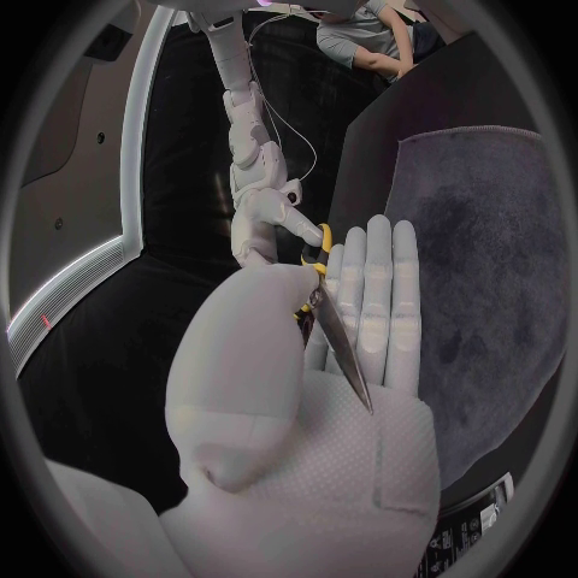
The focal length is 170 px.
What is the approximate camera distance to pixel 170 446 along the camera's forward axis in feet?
1.23

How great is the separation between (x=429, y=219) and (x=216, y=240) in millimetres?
1406

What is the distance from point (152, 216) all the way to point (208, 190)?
621mm

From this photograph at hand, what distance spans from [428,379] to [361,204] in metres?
0.38

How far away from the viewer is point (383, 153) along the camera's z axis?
294 mm

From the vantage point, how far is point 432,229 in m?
0.16

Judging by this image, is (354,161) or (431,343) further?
(354,161)

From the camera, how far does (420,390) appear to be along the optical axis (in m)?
0.15

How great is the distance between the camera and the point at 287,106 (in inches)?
33.78

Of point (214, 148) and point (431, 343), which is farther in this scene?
point (214, 148)

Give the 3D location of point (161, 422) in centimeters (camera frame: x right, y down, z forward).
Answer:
(-47.9, 39.8, 41.9)

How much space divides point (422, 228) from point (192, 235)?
5.001ft

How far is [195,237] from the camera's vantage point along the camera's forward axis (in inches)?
49.47

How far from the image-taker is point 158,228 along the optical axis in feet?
3.85

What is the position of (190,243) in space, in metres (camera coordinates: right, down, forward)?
(-0.878, -0.328, 1.273)

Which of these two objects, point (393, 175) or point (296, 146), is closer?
point (393, 175)

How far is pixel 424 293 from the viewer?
0.548 feet
